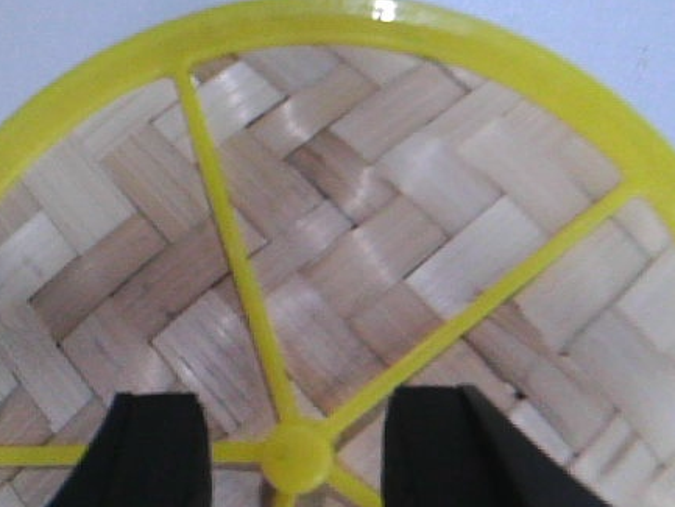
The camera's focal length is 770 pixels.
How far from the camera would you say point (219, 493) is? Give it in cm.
15.3 centimetres
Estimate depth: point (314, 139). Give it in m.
0.170 metres
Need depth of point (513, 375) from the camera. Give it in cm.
15.9 centimetres
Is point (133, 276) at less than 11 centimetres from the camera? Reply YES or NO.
NO
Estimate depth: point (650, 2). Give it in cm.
33.2 centimetres
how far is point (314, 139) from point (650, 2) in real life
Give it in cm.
22.6 centimetres
